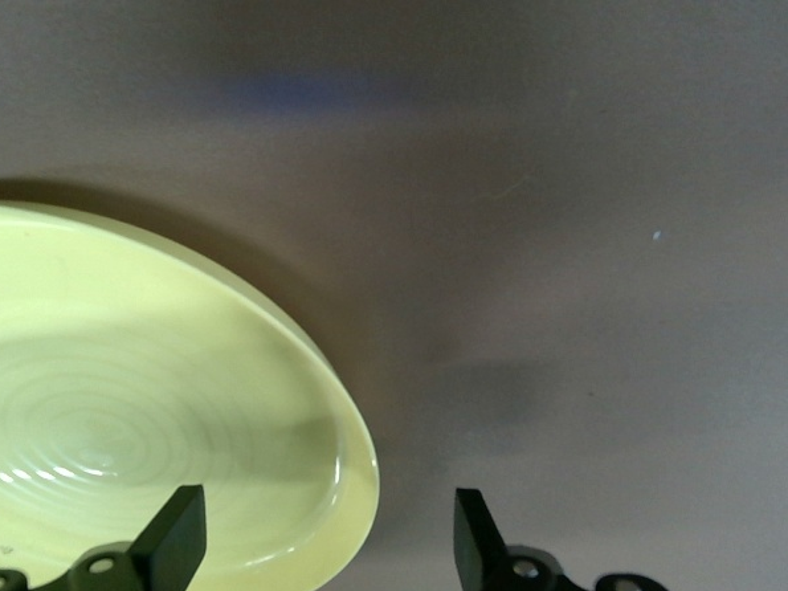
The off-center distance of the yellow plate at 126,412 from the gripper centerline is 0.065m to the left.
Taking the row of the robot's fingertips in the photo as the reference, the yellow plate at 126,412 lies above it.
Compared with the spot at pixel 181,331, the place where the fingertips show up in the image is lower.
